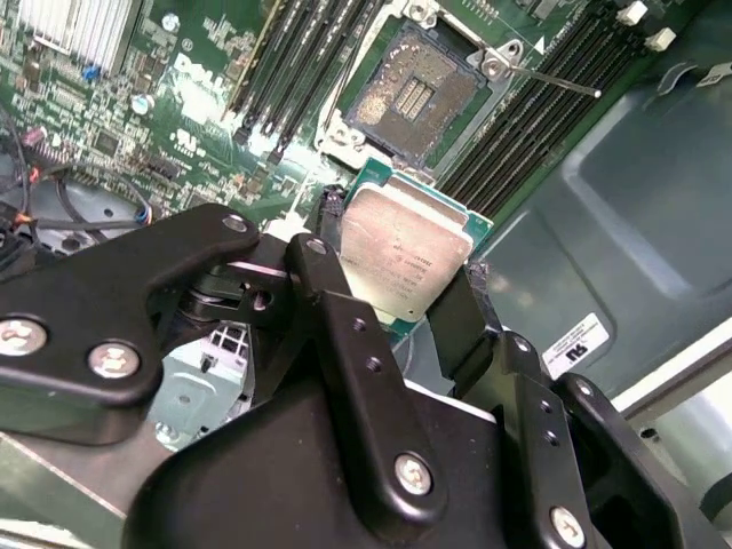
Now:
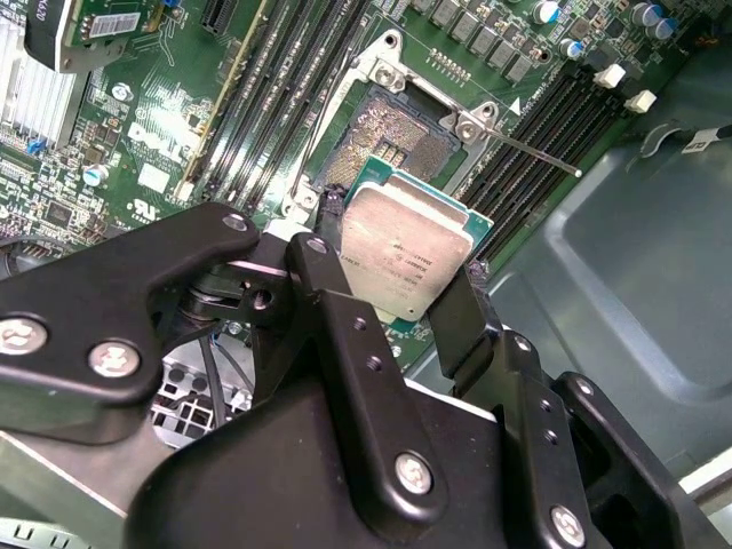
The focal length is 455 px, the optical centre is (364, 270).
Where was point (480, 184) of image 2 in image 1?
[503, 122]
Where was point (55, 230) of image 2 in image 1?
[103, 158]
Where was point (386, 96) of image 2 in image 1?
[417, 32]
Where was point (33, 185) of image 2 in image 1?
[85, 114]
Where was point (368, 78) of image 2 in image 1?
[402, 13]
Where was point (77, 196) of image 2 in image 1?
[124, 125]
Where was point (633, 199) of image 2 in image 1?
[647, 134]
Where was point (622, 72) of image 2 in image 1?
[644, 9]
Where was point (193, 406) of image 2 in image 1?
[224, 334]
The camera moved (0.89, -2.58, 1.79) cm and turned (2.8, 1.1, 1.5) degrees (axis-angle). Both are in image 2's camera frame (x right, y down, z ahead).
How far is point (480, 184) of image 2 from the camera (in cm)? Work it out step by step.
Same point in image 1: (503, 122)
Lens distortion: small
Corrected for the turn = (503, 122) rotated by (-2.8, -1.1, -1.5) degrees = (488, 144)
Disparity in y = 144 - 184 = -40 px
Pixels from centre = 144 - 270 = -126 px
Depth = (focal length * move down - pixels from centre * move ahead) / disparity = (455 * (-2.58) - (-126) * 1.79) / (-40) = (-1173.9 - (-225.54)) / (-40) = -948.36 / (-40) = 23.7 cm
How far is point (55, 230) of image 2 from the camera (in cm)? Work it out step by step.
Same point in image 1: (103, 158)
Lens distortion: small
Corrected for the turn = (103, 158) rotated by (-2.8, -1.1, -1.5) degrees = (91, 187)
Disparity in y = 187 - 230 = -43 px
Pixels from centre = 187 - 270 = -83 px
Depth = (focal length * move down - pixels from centre * move ahead) / disparity = (455 * (-2.58) - (-83) * 1.79) / (-43) = (-1173.9 - (-148.57)) / (-43) = -1025.33 / (-43) = 23.8 cm
